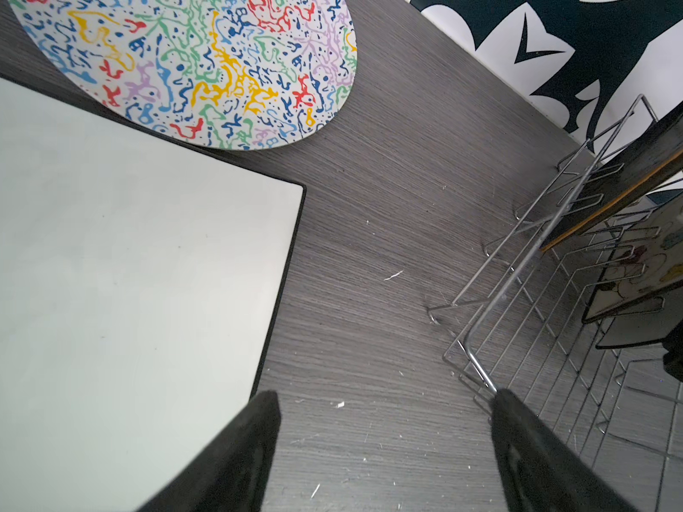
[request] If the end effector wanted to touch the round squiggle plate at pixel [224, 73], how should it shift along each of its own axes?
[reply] left: 0.130 metres, up: 0.101 metres and forward: 0.218 metres
